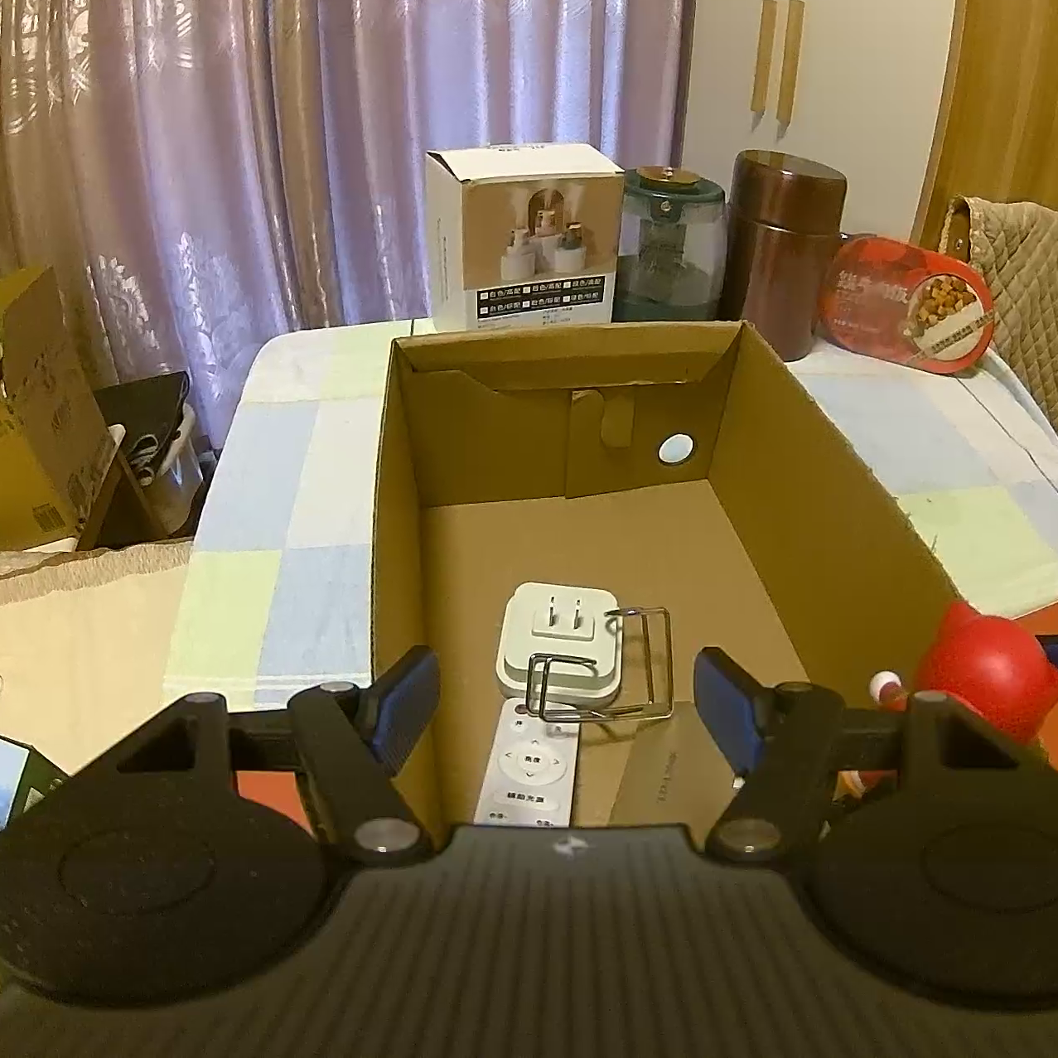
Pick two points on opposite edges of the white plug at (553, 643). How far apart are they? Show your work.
Real size: about 6.0 cm
Edge pixels: (500, 637), (620, 651)
Size in the image = sqrt((620 - 500)^2 + (651 - 637)^2) = 121 px
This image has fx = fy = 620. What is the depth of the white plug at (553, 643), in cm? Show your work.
Distance from the camera = focal length * real size / size in the image = 620 * 6.0 / 121 = 30.7 cm
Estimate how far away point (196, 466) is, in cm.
136.7
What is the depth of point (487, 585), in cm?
36.6
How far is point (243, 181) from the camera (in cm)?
110.4
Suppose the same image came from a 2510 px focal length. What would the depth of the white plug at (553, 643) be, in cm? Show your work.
Distance from the camera = focal length * real size / size in the image = 2510 * 6.0 / 121 = 124.5 cm
